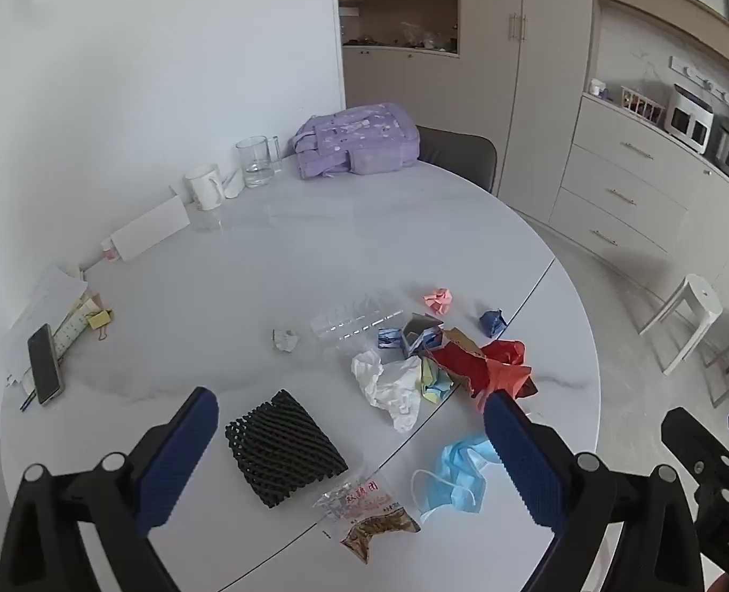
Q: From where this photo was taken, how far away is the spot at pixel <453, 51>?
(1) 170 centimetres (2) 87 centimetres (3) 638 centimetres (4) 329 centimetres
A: 1
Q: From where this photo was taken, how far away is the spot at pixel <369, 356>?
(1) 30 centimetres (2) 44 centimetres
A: 2
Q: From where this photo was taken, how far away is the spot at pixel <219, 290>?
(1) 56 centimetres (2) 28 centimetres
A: 1
